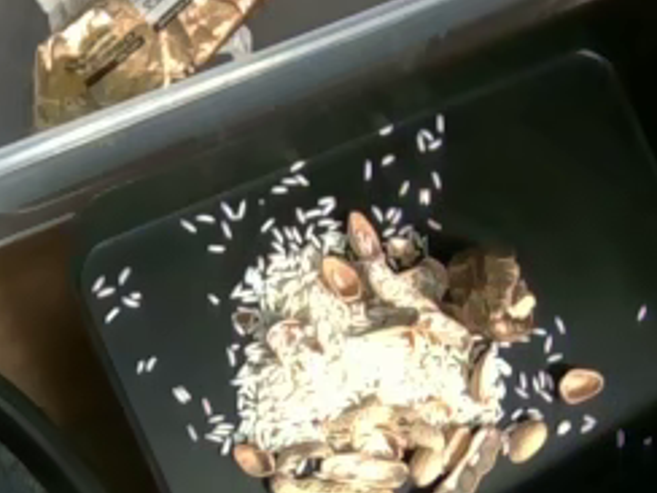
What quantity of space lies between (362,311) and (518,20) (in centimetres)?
14.7

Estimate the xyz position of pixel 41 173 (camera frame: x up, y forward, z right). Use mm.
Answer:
(21, 239, -80)

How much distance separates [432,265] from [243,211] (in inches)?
2.97

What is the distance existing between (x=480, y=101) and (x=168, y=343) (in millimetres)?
165

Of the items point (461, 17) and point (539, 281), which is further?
point (539, 281)

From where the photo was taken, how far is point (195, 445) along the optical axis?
1.000ft

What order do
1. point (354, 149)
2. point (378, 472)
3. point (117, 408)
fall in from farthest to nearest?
point (354, 149)
point (378, 472)
point (117, 408)

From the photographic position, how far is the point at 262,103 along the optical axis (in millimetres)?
303

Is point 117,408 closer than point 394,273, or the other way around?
point 117,408

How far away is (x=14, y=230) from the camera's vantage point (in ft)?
0.966

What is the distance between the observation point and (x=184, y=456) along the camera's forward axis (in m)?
0.303

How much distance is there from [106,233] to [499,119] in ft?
0.558

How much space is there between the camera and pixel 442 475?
1.100 ft

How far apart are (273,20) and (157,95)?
14.5 cm

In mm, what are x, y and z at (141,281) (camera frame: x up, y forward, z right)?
(-12, 309, -67)

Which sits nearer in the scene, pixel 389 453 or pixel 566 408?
pixel 389 453

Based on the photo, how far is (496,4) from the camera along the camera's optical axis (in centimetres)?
31.0

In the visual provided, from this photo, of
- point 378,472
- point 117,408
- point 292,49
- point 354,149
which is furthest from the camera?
point 354,149

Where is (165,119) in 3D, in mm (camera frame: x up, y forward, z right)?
(35, 244, -46)

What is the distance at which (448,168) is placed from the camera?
365mm

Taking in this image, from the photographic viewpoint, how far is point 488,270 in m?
0.328

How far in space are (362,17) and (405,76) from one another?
0.101 meters

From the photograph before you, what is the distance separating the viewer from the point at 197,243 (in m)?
0.320
